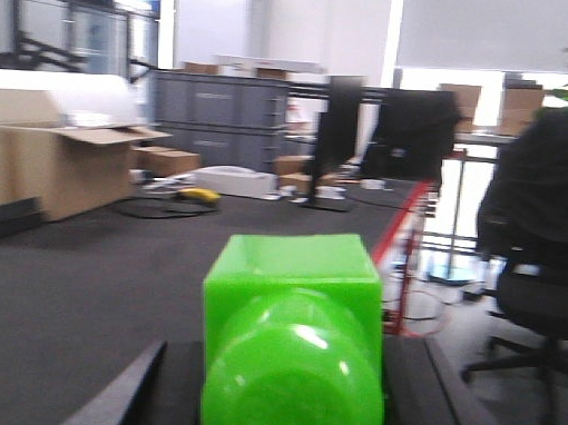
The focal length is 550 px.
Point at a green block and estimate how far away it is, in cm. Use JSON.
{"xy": [289, 298], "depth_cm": 9.7}
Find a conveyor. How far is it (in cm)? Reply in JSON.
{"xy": [65, 288], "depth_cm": 106.7}
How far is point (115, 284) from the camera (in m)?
1.104
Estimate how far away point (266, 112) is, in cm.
227.8
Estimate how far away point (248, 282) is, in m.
0.099
